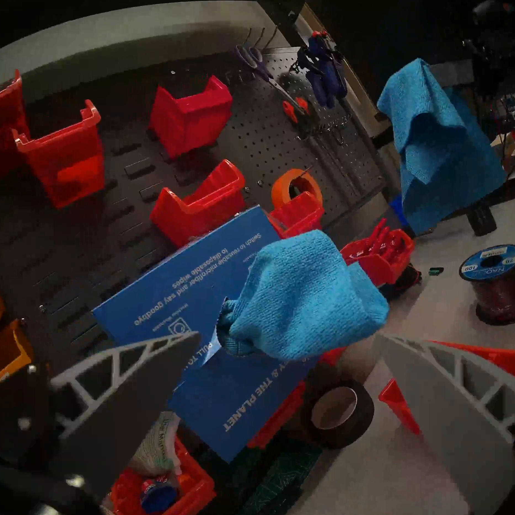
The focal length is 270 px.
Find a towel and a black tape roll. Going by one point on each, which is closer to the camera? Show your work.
Towel: pixel (302, 305), depth ~ 20.9 cm
Black tape roll: pixel (337, 417), depth ~ 37.7 cm
Depths: 20.9 < 37.7
Closer: towel
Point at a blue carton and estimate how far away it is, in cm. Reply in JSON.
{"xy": [227, 396], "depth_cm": 23.6}
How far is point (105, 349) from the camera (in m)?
0.378
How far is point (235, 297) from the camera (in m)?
0.251
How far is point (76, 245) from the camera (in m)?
0.381
